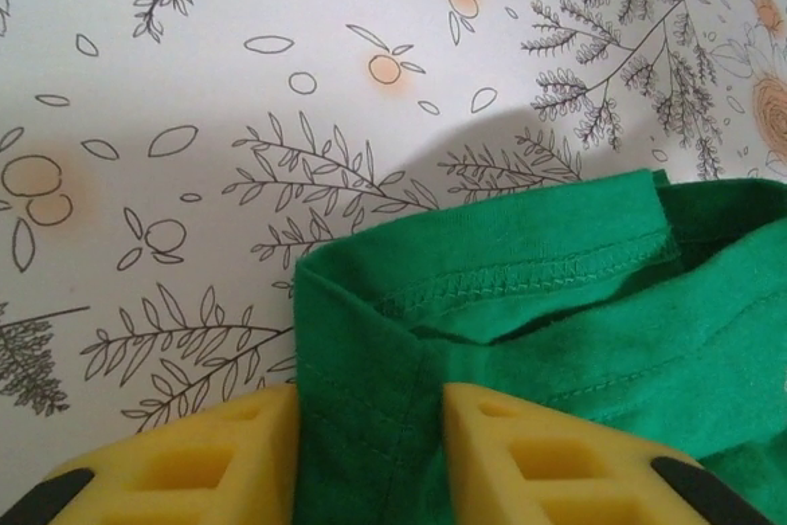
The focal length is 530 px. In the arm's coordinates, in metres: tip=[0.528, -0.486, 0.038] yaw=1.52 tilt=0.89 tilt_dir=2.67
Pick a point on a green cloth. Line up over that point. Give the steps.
Green cloth: pixel (618, 301)
Spot straight below the gripper: (371, 407)
Offset right in the image ≈ 0.049 m
Offset up in the image ≈ 0.020 m
Image right, in the arm's axes = (cos(yaw), sin(yaw)) = (cos(1.52), sin(1.52)) = (0.051, 0.999)
Image up, in the arm's axes = (-sin(yaw), cos(yaw)) = (-0.999, 0.051)
Move = offset right × image right + offset up × image up = 0.049 × (0.051, 0.999) + 0.020 × (-0.999, 0.051) = (-0.017, 0.050) m
New position = tip + move = (0.528, -0.486) + (-0.017, 0.050) = (0.511, -0.436) m
Distance to move = √((-0.017)² + 0.050²) = 0.053 m
Lined up before the move (within 0.02 m)? 0.053 ≥ 0.02, so no
